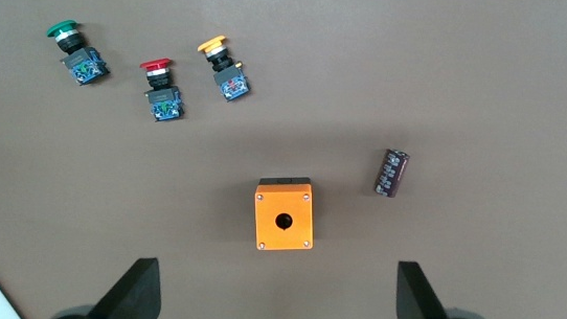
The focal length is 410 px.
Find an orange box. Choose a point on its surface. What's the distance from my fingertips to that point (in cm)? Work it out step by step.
Where the fingertips would meet: at (282, 271), depth ≈ 16.4 cm
Orange box: at (284, 213), depth ≈ 52.1 cm
Ahead = object depth − fingertip depth = 52.1 − 16.4 = 35.7 cm
Right of the fingertips ≈ -2.1 cm
Down from the fingertips ≈ 5.6 cm
Total distance = √(ahead² + right² + down²) = √(35.7² + (-2.1)² + 5.6²) = 36.2 cm
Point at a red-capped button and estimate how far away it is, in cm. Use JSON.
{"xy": [152, 65], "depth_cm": 51.3}
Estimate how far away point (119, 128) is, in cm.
55.4
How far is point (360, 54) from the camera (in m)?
0.544
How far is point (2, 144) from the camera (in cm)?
55.4
